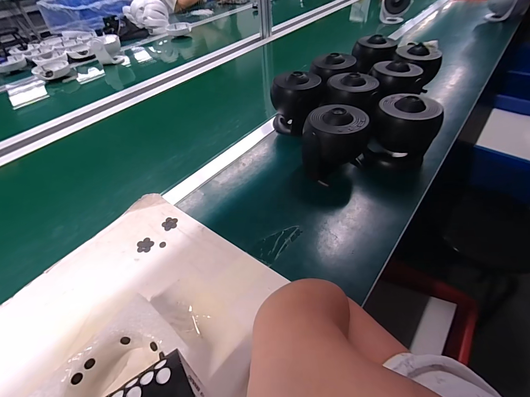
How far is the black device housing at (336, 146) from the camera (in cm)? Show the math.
Edges: (323, 105), (322, 179)
Physical size ≈ 13.7 cm
Size in the image = √((323 − 322)² + (179 − 105)²) = 74 px
Focal length ≈ 260 px
Depth = focal length × physical size / size in the image = 260 × 13.7 / 74 = 48.1 cm
